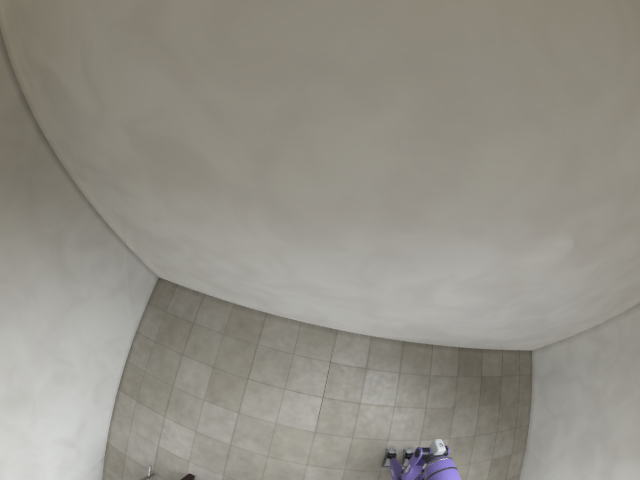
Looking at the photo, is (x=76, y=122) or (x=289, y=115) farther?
(x=76, y=122)

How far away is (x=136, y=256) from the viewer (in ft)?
6.48

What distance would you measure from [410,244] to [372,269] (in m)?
0.28

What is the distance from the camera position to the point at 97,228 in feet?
4.62

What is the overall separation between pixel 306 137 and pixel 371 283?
2.950ft

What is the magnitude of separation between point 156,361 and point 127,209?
1668 millimetres

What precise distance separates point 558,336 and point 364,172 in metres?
3.01

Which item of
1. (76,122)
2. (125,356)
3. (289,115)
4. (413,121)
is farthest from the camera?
(125,356)

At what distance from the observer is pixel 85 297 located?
1.32 m

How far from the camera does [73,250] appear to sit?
117.5cm

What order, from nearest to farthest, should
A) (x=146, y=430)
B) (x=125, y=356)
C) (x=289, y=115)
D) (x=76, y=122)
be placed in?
(x=289, y=115)
(x=76, y=122)
(x=146, y=430)
(x=125, y=356)

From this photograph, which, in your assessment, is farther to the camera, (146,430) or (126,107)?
(146,430)

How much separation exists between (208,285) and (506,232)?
7.273 feet

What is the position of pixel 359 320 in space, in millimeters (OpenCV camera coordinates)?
(324, 660, 1930)

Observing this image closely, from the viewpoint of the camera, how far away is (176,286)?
7.840ft

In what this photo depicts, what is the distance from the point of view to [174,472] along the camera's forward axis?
4.313 ft

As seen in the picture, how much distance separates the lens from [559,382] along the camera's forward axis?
1.56m

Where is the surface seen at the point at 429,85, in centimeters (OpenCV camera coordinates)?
(24.2, -34.1, 43.3)

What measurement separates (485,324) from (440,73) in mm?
1878

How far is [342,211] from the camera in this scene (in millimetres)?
862

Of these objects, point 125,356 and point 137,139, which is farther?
point 125,356

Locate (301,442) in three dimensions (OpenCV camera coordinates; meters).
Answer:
(-0.168, 1.844, 1.710)

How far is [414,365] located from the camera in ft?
7.15
